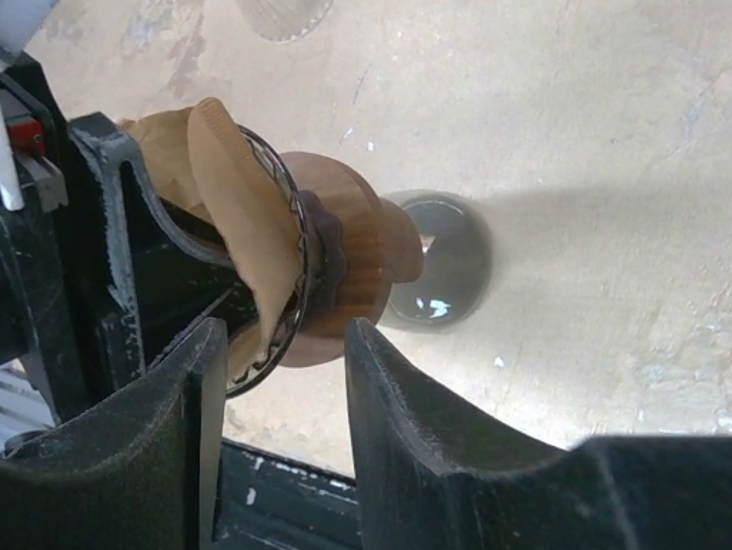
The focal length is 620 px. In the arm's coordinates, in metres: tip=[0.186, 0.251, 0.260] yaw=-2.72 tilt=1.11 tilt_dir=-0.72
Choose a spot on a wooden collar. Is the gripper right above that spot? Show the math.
Wooden collar: at (357, 257)
Going straight down, the gripper lands at: (580, 313)
Error right in the picture ≈ -0.047 m
Error up in the picture ≈ 0.024 m
Picture right, in the arm's axes = (cos(yaw), sin(yaw)) = (cos(-2.72), sin(-2.72)) = (-0.912, -0.409)
Picture up, in the arm's axes = (-sin(yaw), cos(yaw)) = (0.409, -0.912)
Move = error right · picture right + error up · picture up = -0.047 · (-0.912, -0.409) + 0.024 · (0.409, -0.912) = (0.053, -0.003) m
Goal = tip + move = (0.186, 0.251) + (0.053, -0.003) = (0.239, 0.248) m
Distance to move = √(0.053² + (-0.003)²) = 0.053 m
Lined up (within 0.02 m)? 0.053 ≥ 0.02, so no
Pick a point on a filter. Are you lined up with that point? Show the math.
Filter: at (239, 200)
Going straight down, the gripper lands at: (580, 313)
Error right in the picture ≈ -0.042 m
Error up in the picture ≈ 0.039 m
Picture right, in the arm's axes = (cos(yaw), sin(yaw)) = (cos(-2.72), sin(-2.72)) = (-0.912, -0.409)
Picture up, in the arm's axes = (-sin(yaw), cos(yaw)) = (0.409, -0.912)
Move = error right · picture right + error up · picture up = -0.042 · (-0.912, -0.409) + 0.039 · (0.409, -0.912) = (0.054, -0.018) m
Goal = tip + move = (0.186, 0.251) + (0.054, -0.018) = (0.240, 0.233) m
Distance to move = √(0.054² + (-0.018)²) = 0.057 m
Lined up (within 0.02 m)? 0.057 ≥ 0.02, so no
